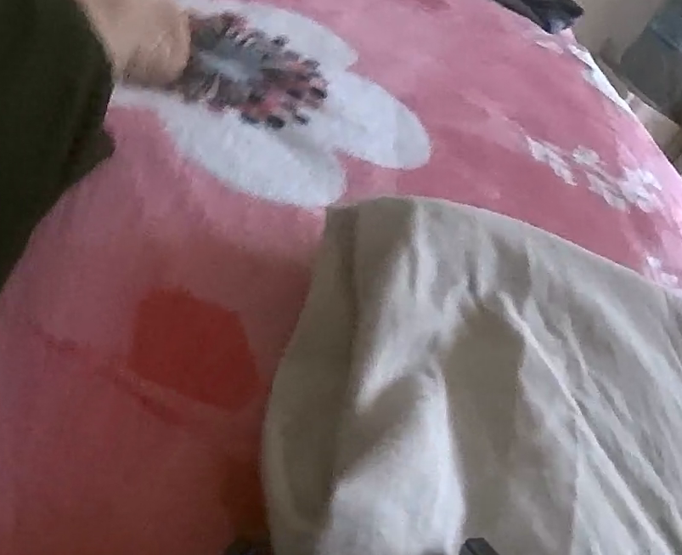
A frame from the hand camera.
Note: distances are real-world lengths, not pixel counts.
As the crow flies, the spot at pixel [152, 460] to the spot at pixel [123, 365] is 3 cm.
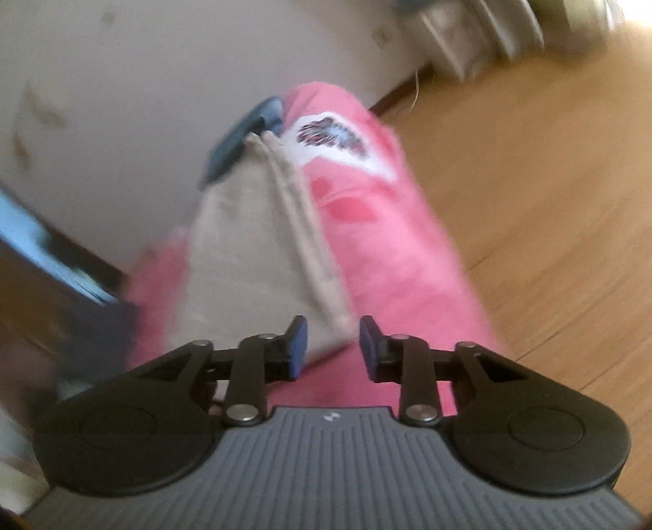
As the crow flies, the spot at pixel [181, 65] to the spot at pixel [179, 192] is 70 cm.
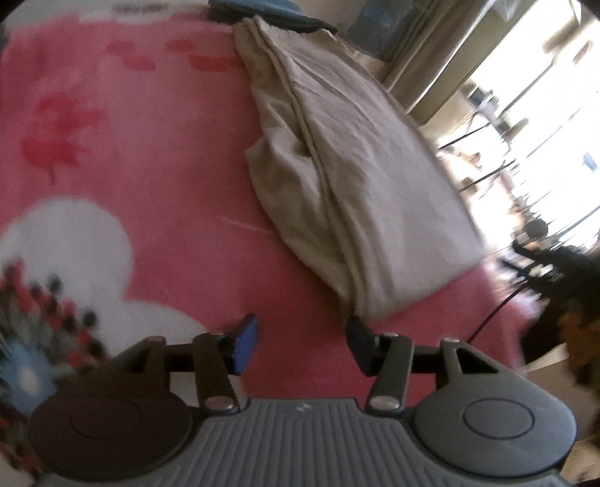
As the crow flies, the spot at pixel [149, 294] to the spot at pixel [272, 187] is 11 cm.
